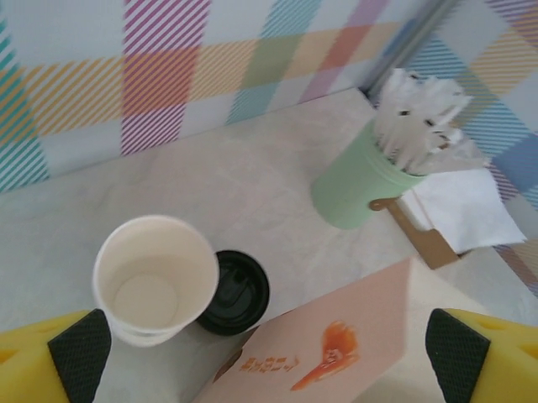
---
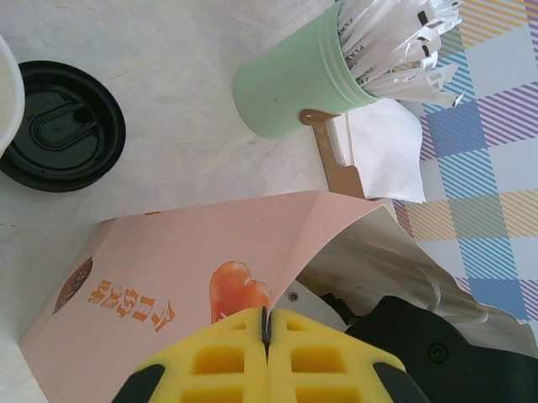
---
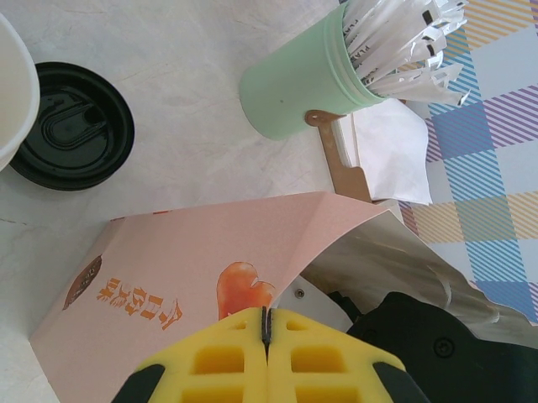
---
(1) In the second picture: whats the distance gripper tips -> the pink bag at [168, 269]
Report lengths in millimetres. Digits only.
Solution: 79
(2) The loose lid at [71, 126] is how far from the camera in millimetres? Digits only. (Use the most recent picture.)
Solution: 255
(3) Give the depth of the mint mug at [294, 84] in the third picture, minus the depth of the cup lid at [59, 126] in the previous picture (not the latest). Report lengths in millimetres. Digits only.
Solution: 108
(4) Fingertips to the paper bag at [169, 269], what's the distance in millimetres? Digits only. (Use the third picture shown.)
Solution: 85
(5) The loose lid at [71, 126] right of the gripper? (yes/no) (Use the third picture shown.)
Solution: no
